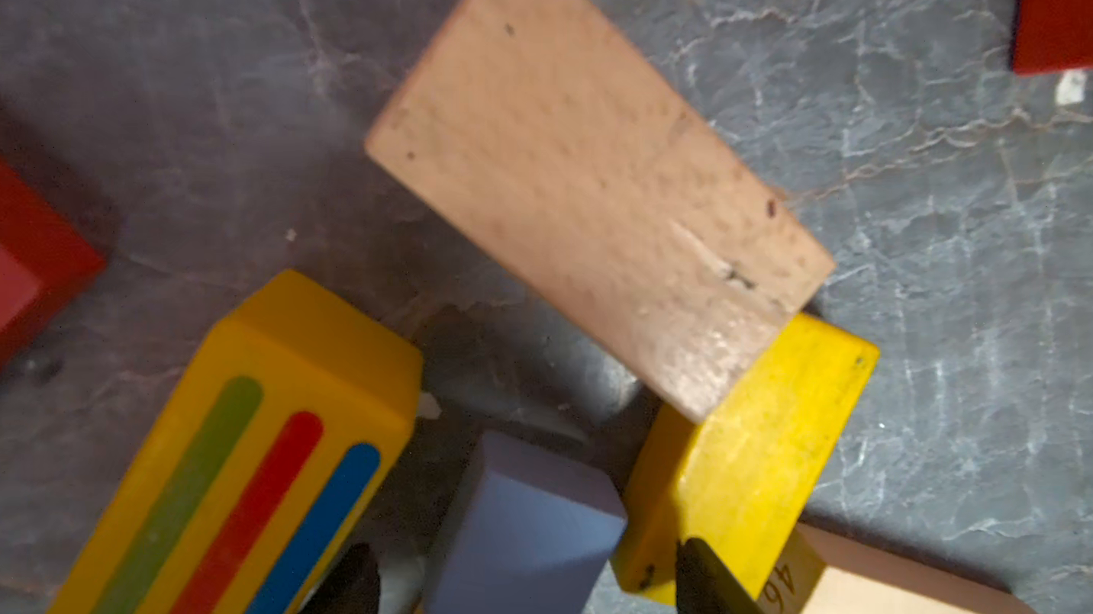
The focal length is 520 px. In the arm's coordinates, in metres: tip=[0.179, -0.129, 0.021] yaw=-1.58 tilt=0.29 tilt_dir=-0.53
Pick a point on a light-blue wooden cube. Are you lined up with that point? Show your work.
Light-blue wooden cube: pixel (536, 516)
Going straight down, the gripper lands at: (528, 567)
Offset right in the image ≈ 0.001 m
Offset up in the image ≈ 0.011 m
Image right, in the arm's axes = (cos(yaw), sin(yaw)) = (cos(-1.58), sin(-1.58)) = (-0.009, -1.000)
Image up, in the arm's axes = (-sin(yaw), cos(yaw)) = (1.000, -0.009)
Move = offset right × image right + offset up × image up = 0.001 × (-0.009, -1.000) + 0.011 × (1.000, -0.009) = (0.011, -0.001) m
Target = tip + move = (0.179, -0.129) + (0.011, -0.001) = (0.190, -0.130) m
Length of the move = √(0.011² + (-0.001)²) = 0.011 m
Lined up (within 0.02 m)? 0.011 < 0.02, so yes
